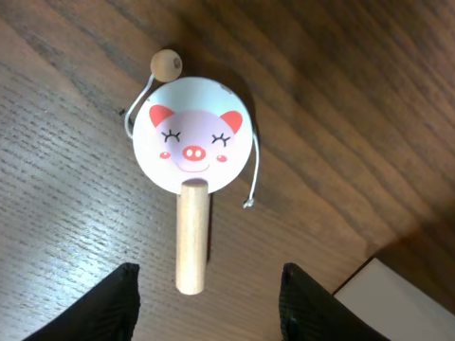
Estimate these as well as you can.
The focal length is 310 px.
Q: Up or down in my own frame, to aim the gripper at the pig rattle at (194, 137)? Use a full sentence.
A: To aim directly at the pig rattle at (194, 137), the end effector must shift, in its own frame, up.
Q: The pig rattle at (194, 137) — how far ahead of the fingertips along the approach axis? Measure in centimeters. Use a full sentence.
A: To be level with the pig rattle at (194, 137), the gripper must still advance 5.1 cm.
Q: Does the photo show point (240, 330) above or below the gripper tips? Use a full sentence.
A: In the photo, point (240, 330) is below the gripper tips.
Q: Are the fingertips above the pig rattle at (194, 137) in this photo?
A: No.
